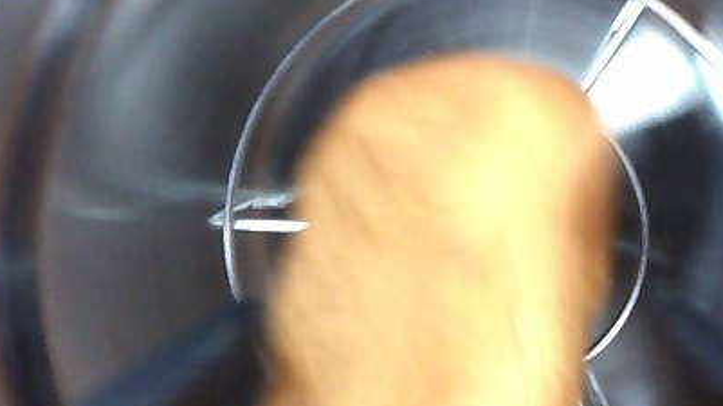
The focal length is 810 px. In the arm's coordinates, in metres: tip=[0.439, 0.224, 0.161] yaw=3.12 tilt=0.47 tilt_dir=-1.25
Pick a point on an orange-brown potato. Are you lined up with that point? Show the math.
Orange-brown potato: at (437, 295)
Going straight down, the gripper lands at: (457, 322)
Offset right in the picture ≈ 0.000 m
Offset up in the picture ≈ 0.006 m
Picture right, in the arm's axes = (cos(yaw), sin(yaw)) = (cos(3.12), sin(3.12)) = (-1.000, 0.022)
Picture up, in the arm's axes = (-sin(yaw), cos(yaw)) = (-0.022, -1.000)
Move = offset right × picture right + offset up × picture up = 0.000 × (-1.000, 0.022) + 0.006 × (-0.022, -1.000) = (0.000, -0.006) m
New position = tip + move = (0.439, 0.224) + (0.000, -0.006) = (0.439, 0.218) m
Distance to move = √(0.000² + (-0.006)²) = 0.006 m
Lined up (within 0.02 m)? 0.006 < 0.02, so yes
